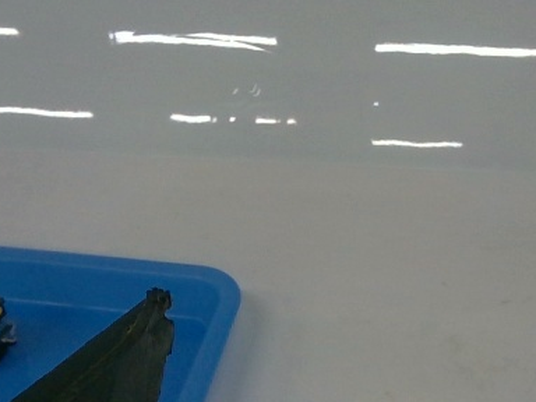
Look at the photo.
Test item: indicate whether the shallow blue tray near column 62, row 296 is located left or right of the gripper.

Hmm, left.

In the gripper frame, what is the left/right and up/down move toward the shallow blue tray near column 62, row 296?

The gripper should go 209mm to the left and 188mm down.

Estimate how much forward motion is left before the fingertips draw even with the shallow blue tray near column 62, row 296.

Estimated 218mm.

